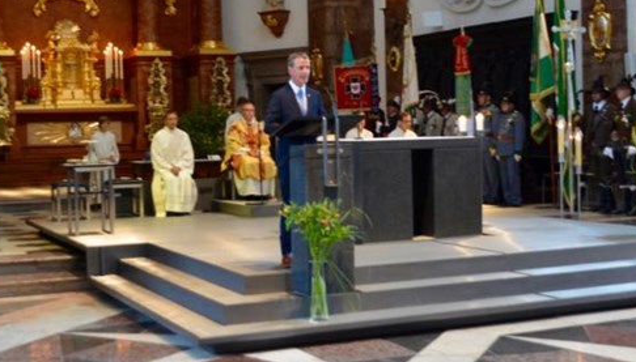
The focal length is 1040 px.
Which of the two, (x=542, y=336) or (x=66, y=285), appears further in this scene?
(x=66, y=285)

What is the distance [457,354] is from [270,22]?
1574 cm

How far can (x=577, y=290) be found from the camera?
9.07 m

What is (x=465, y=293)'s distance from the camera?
8.68m

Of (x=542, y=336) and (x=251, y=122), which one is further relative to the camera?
(x=251, y=122)

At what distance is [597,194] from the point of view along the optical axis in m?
14.4

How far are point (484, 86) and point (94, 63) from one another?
9.26 meters

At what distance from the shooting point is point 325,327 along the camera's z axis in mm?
7777

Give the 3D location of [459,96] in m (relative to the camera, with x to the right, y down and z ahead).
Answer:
(2.04, -1.23, 15.01)

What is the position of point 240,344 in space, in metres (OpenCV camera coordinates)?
(-0.55, 1.16, 7.49)

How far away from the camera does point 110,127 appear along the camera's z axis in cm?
2189

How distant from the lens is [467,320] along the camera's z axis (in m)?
8.26

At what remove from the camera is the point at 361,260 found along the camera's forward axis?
29.8ft

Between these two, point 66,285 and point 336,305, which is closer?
point 336,305

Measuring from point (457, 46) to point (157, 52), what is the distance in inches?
353

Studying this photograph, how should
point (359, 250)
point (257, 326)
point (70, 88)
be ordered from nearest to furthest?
1. point (257, 326)
2. point (359, 250)
3. point (70, 88)

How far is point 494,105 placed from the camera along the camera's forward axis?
16.6 m

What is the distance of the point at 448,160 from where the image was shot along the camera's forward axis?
1090 cm

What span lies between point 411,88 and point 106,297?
7.87 metres

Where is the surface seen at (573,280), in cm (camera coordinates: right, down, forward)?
(222, 86, 916)

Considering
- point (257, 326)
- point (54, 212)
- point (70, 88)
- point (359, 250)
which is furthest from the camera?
point (70, 88)

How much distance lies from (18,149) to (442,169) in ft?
41.4

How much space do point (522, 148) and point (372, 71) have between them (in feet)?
14.0
